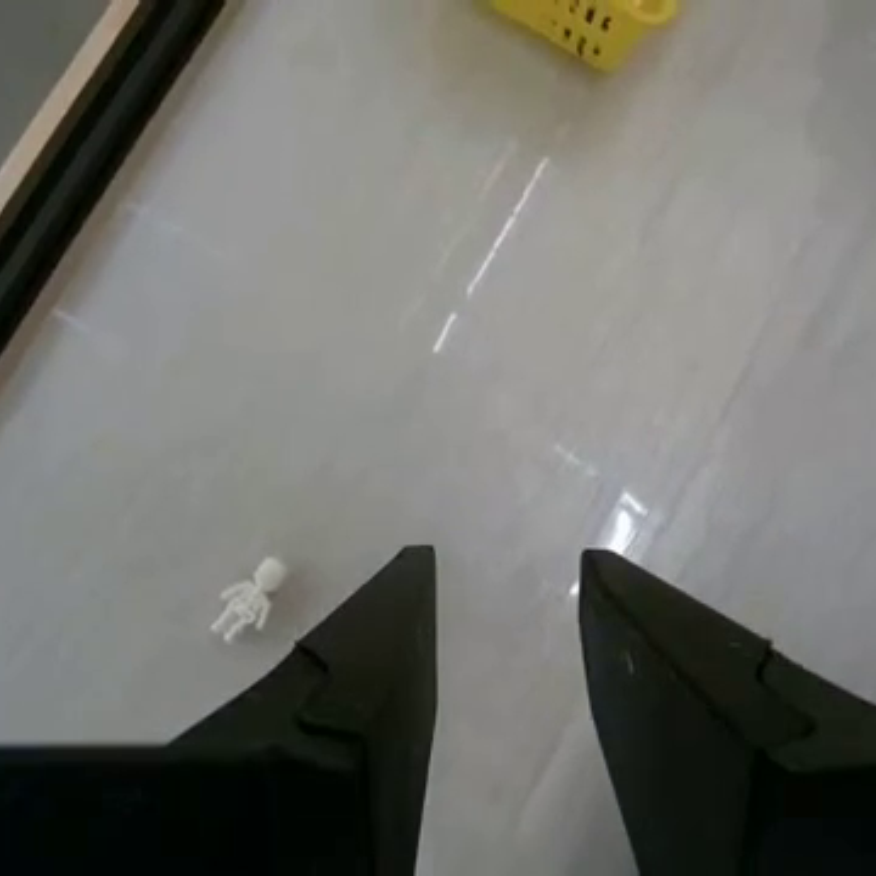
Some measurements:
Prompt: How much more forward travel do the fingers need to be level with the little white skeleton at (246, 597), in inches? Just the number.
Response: 6.5

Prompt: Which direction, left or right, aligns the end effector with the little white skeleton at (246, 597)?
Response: left

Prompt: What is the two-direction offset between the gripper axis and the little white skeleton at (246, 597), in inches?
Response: 3.3 to the left / 4.0 down

